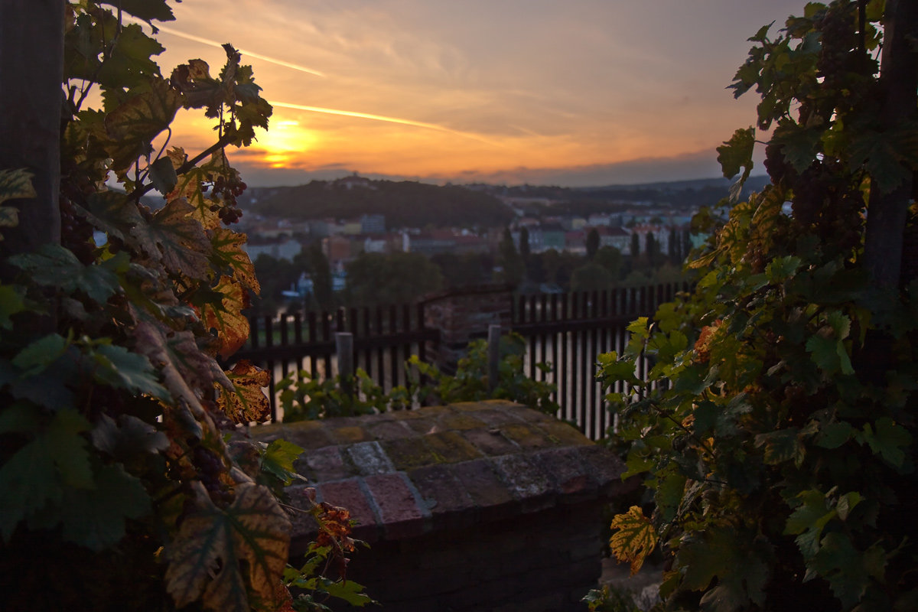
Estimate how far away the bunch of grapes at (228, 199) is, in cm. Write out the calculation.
Opposite edges: (232, 168), (224, 224)
Real size ≈ 10.6 cm
Apparent size = √((232 − 224)² + (224 − 168)²) = 57 px
Focal length ≈ 620 px
Depth = focal length × real size / apparent size = 620 × 10.6 / 57 = 115.3 cm
